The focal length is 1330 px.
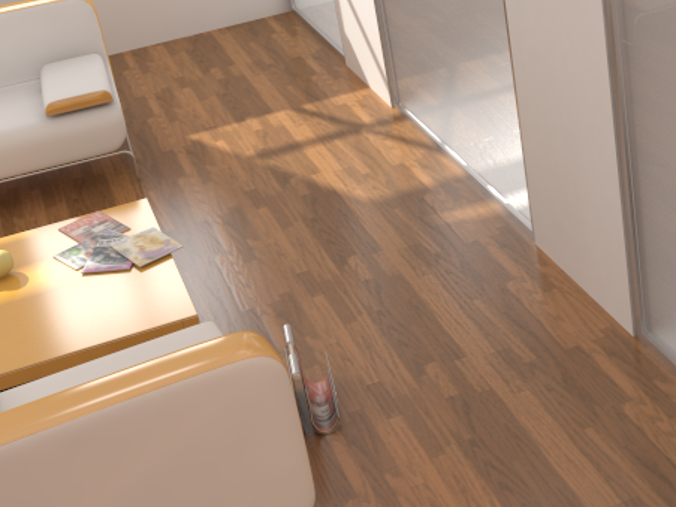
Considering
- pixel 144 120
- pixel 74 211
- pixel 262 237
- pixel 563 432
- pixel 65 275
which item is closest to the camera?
pixel 563 432

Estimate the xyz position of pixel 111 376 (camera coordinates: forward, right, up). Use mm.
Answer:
(2926, -484, -261)

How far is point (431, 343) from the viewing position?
160 inches

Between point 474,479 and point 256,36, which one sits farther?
point 256,36

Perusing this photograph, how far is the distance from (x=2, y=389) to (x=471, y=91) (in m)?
1.90

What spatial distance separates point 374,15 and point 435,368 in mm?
2220

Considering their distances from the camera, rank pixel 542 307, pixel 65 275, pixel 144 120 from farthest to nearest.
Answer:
pixel 144 120 → pixel 65 275 → pixel 542 307

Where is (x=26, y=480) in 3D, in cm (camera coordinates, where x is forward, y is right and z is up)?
(282, -64, -46)

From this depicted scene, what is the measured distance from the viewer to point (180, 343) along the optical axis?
11.9ft

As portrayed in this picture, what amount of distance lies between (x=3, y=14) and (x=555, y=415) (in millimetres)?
3342

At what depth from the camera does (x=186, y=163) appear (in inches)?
224

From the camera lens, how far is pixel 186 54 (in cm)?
703

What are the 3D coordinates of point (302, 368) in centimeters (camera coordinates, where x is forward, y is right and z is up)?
(385, -10, -33)

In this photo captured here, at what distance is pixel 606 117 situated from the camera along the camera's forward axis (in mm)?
3610

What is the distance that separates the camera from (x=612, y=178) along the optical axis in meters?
3.70

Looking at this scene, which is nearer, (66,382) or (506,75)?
(66,382)

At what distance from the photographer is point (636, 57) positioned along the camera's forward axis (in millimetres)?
3362

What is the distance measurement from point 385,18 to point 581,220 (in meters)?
1.90

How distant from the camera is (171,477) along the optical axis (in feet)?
9.65

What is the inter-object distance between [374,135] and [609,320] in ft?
6.18

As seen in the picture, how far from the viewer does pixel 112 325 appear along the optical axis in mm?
4208

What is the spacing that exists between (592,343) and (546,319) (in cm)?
21

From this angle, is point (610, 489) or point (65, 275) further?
point (65, 275)
